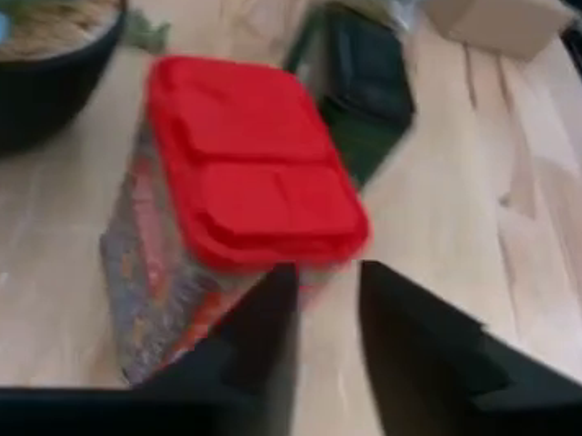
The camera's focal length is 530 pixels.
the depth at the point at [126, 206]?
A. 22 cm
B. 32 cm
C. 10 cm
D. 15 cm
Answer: D
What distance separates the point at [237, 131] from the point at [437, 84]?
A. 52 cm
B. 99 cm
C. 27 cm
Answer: C
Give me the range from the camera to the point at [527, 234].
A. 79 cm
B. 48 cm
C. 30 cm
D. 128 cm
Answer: C
